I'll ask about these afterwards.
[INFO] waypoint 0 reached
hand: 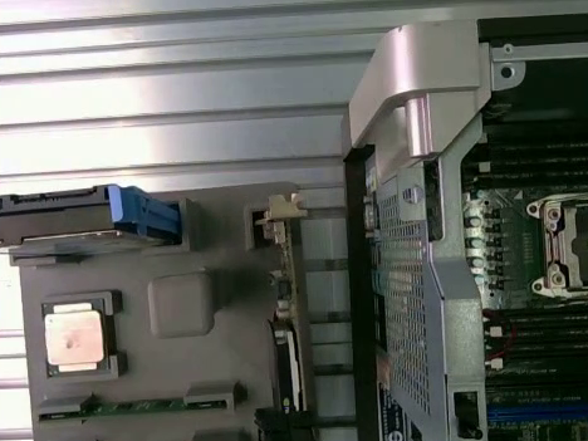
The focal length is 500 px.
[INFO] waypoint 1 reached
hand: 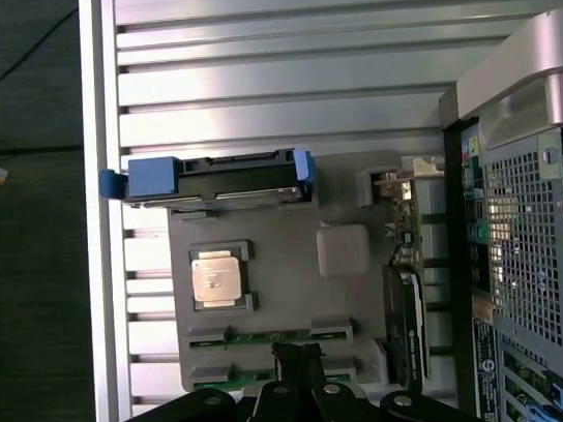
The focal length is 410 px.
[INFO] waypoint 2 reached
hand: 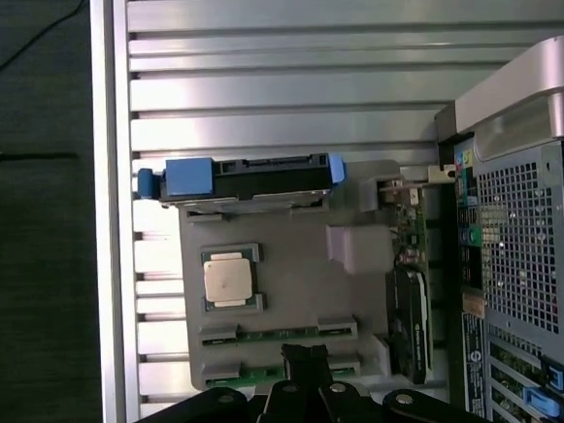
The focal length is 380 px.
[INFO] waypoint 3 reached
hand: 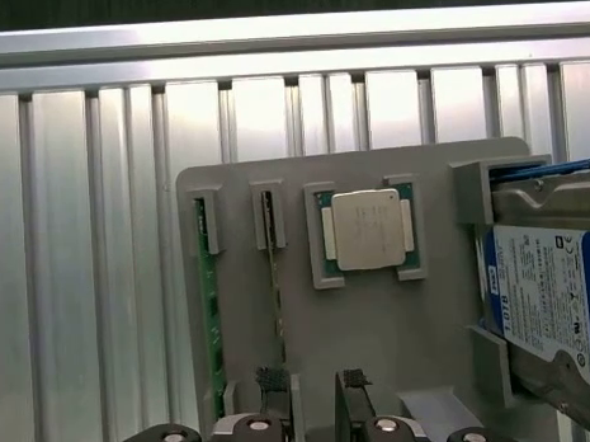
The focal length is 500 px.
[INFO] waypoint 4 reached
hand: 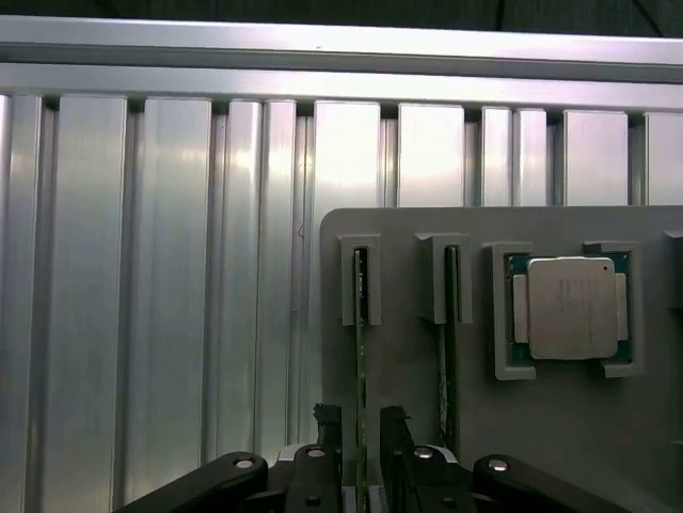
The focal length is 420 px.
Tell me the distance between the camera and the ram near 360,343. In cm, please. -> 16.6
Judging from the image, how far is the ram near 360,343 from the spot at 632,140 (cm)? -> 16.8
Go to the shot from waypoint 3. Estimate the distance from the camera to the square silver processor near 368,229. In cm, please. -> 27.7
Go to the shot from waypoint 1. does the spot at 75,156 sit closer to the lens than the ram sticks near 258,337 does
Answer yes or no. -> no
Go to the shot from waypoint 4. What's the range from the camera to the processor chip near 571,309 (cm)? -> 17.5
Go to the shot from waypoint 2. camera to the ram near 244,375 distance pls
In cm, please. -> 34.8
